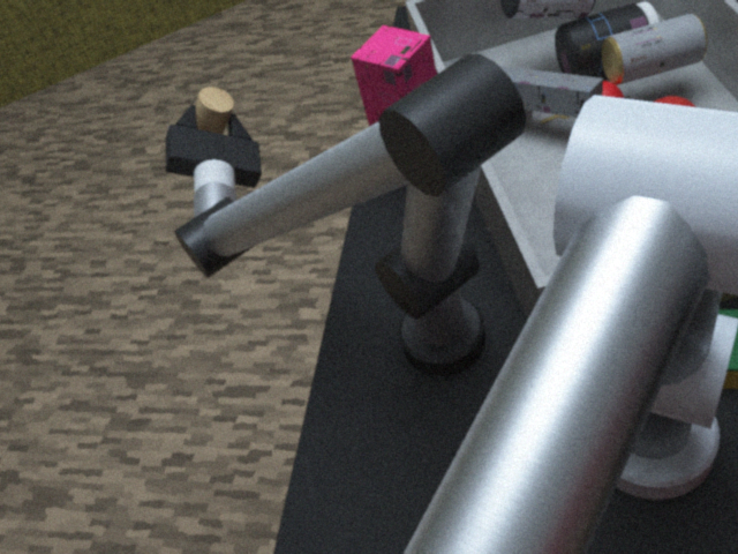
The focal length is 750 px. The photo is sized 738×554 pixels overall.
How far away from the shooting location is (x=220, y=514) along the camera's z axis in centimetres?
181.7

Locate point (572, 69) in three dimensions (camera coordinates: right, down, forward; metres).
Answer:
(0.296, -0.301, 1.095)

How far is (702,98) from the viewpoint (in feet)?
3.471

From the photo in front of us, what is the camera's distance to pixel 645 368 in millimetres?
352

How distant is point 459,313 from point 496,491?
50.1 centimetres

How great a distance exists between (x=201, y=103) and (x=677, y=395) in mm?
772

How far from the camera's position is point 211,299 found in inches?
89.46

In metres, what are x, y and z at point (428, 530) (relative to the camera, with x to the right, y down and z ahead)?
(0.027, 0.114, 0.339)

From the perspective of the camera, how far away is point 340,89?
2.815 metres

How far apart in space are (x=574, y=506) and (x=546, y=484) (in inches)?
0.64

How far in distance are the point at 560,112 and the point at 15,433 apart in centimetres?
177.6

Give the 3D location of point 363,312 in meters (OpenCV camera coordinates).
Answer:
(-0.006, 0.044, 0.946)

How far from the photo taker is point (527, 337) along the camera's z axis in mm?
373

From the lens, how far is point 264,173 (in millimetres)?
2596

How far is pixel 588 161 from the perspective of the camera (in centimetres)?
39.1

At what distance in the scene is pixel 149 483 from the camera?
1.914 m

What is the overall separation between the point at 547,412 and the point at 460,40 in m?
0.985

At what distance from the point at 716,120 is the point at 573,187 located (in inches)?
3.04
